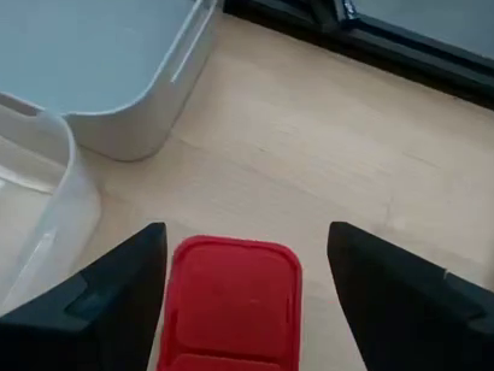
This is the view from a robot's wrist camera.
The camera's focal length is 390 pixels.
Input: Would a 1 inch advance of the TCP along its approach vector fall short of the red spice box located at [230, 306]?
Output: No
Input: Would a 2 inches advance of the TCP along its approach vector fall short of the black frame rail located at [429, 71]?
Output: Yes
Input: Determine whether the gripper is lined up with the red spice box located at [230, 306] to a tolerance of 0.8 inches.
Output: No
Input: up or down in the cam view to aim at the black frame rail located at [429, 71]
Output: Up
Input: Tell me whether the black frame rail located at [429, 71] is left or right of the end effector.
Output: Right
